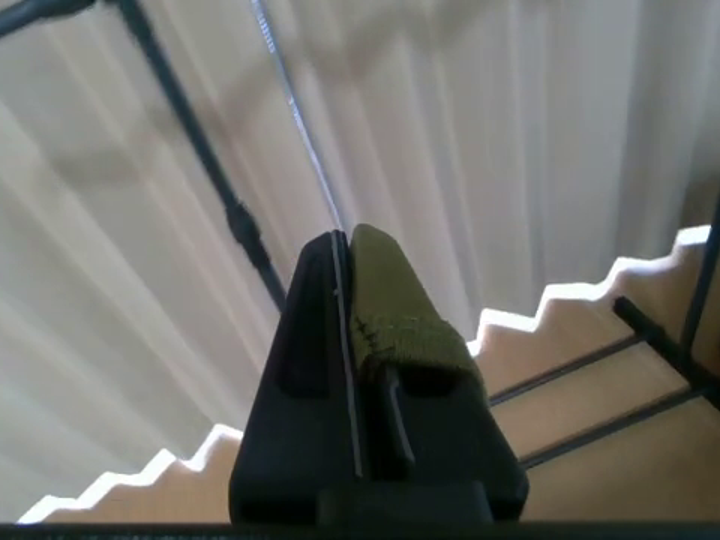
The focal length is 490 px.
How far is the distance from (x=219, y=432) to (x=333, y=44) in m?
1.01

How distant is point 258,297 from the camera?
0.99 m

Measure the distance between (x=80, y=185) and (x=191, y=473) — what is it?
86.4cm

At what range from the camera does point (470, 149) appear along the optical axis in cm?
97.6

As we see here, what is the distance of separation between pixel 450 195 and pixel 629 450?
647mm

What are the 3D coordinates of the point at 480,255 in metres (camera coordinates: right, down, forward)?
(0.274, -0.034, 1.184)

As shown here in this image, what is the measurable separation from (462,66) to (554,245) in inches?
21.98

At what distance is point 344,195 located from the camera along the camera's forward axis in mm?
905

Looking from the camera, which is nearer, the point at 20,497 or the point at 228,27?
the point at 228,27

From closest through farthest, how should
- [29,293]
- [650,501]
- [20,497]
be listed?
[29,293], [650,501], [20,497]

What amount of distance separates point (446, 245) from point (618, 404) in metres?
0.53

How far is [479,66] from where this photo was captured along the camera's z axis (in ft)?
2.83

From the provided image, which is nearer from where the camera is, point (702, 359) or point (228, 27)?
point (228, 27)

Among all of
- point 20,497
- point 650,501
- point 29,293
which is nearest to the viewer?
point 29,293

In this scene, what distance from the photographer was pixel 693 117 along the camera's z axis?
107.4cm

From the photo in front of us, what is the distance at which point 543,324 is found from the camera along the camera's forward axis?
1328mm

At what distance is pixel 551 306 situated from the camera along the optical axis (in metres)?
1.36

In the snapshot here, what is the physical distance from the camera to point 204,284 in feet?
3.19

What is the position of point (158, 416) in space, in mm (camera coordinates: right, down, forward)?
(-499, 360, 1171)

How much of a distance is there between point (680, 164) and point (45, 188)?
1.27 meters

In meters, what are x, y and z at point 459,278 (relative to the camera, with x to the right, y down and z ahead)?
(0.224, 0.018, 1.169)

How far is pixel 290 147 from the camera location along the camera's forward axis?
819 millimetres

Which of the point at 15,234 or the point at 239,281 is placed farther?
the point at 239,281
